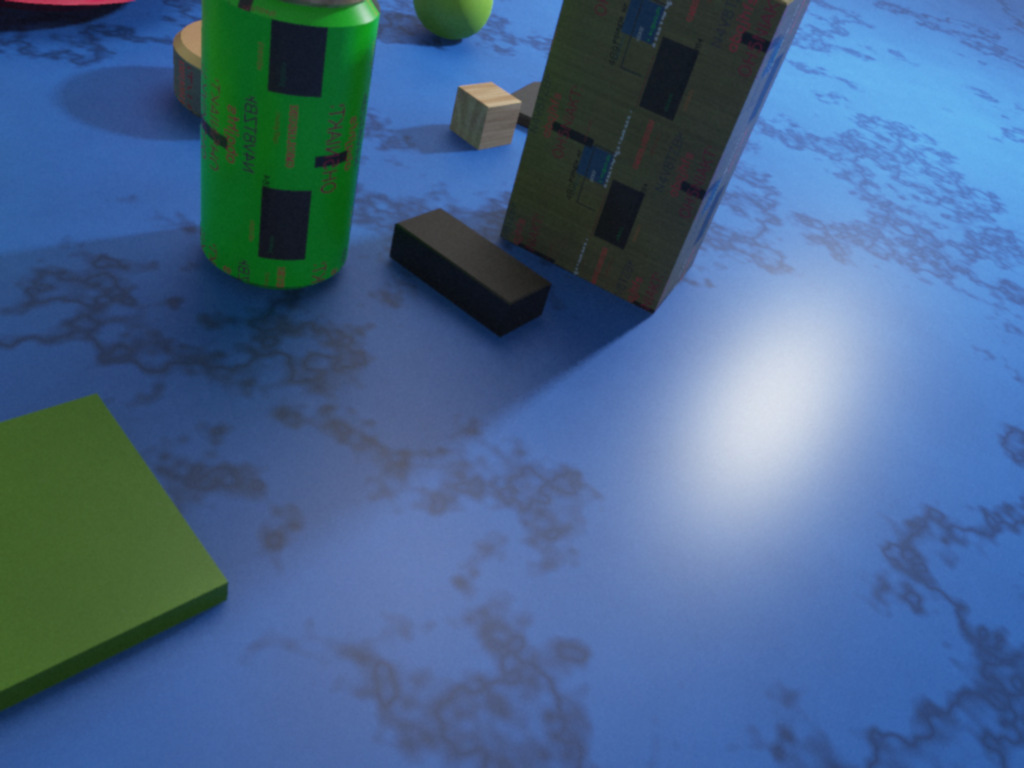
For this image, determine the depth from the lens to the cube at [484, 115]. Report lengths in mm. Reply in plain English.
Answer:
I'd estimate 520 millimeters.
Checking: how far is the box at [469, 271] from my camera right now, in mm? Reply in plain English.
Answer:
About 392 millimeters.
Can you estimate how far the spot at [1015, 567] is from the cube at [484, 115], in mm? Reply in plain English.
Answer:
About 370 millimeters apart.
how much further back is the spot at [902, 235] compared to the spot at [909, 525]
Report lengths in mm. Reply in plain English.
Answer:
229 millimeters more distance.
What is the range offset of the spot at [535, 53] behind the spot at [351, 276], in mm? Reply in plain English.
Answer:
About 288 millimeters.
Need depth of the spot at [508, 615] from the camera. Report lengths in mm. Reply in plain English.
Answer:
Approximately 282 millimeters.
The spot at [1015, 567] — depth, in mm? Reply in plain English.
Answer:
I'd say 361 millimeters.
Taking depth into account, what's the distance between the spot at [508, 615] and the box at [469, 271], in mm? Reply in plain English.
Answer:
About 170 millimeters, straight-line.
